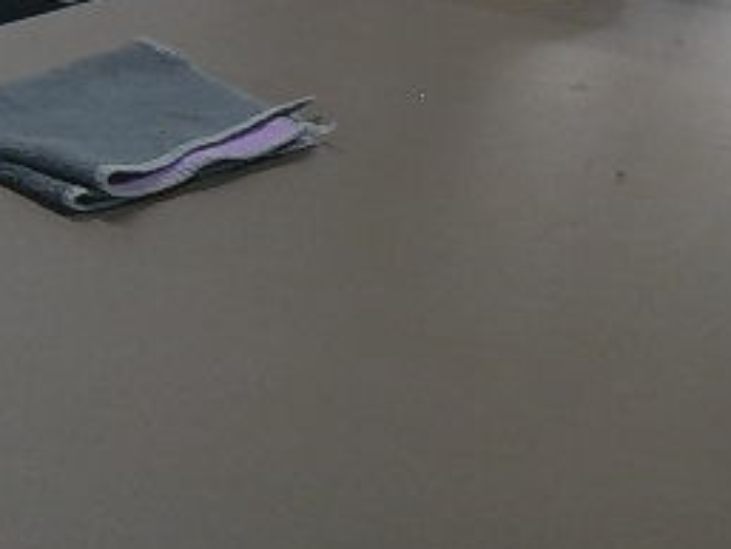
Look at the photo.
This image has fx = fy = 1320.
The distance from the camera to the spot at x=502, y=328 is 16 inches.
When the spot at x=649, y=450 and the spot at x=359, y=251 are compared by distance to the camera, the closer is the spot at x=649, y=450.
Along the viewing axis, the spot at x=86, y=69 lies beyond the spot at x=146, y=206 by 4 inches.
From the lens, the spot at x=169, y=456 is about 14 inches away.
